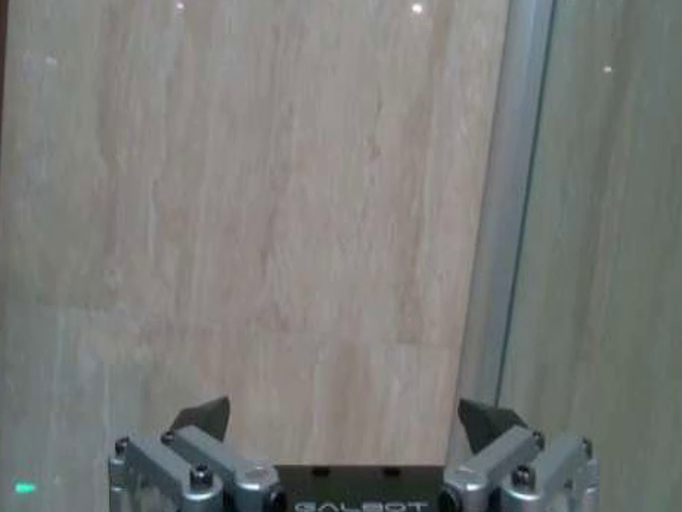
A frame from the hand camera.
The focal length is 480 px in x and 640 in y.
The straight-line distance between pixel (390, 272) and the metal frame post at (508, 188) is 15 centimeters.
Of pixel (98, 452) and the metal frame post at (508, 188), the more remote from the camera is the metal frame post at (508, 188).
Ranking pixel (374, 455) and pixel (93, 499) by depth, the farther comes out as pixel (374, 455).
Pixel (5, 123) lies at roughly 42 centimeters from the camera.
Measured from the camera, pixel (390, 272) is 56 centimeters away.
